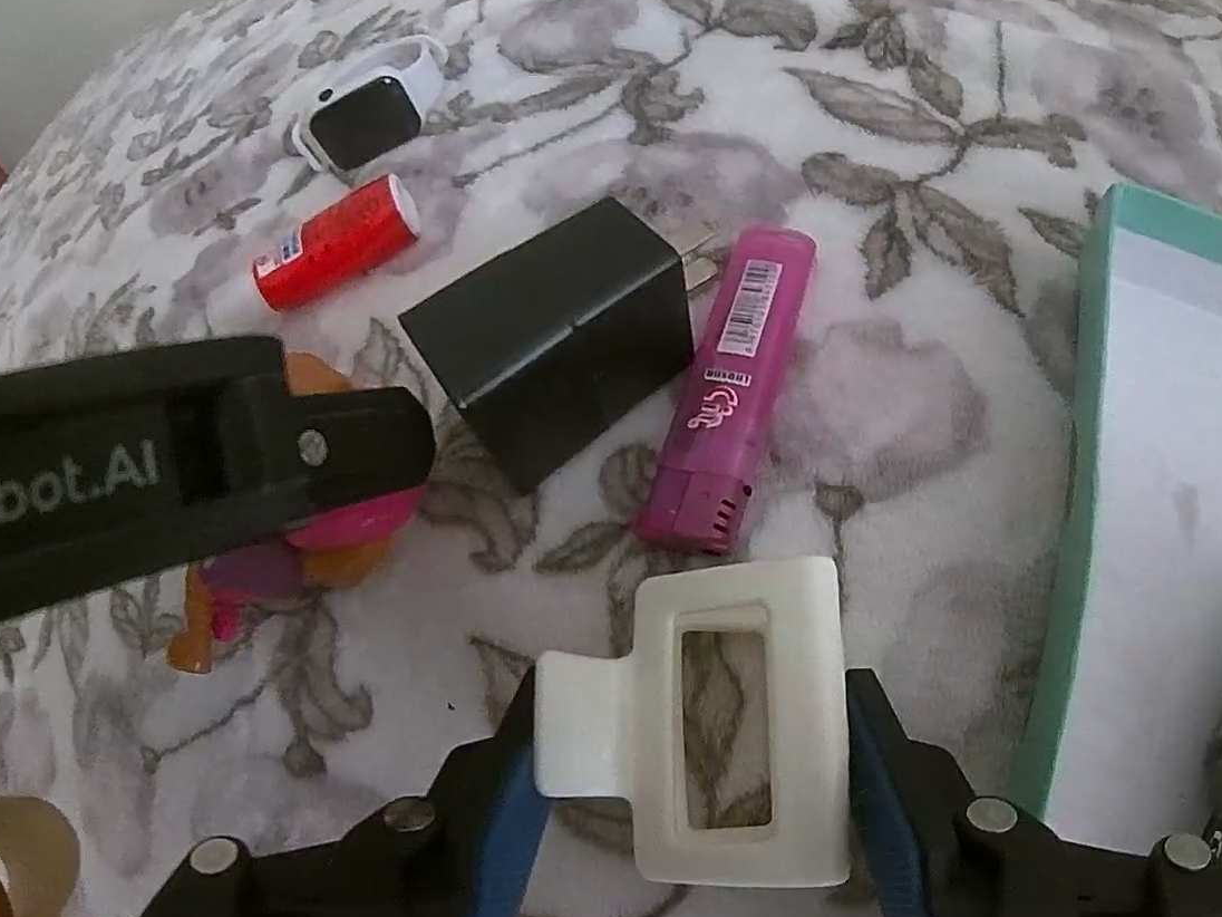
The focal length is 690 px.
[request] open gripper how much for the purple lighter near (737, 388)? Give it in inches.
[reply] 0.8 inches.
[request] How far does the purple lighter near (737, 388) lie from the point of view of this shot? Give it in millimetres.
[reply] 140 millimetres.
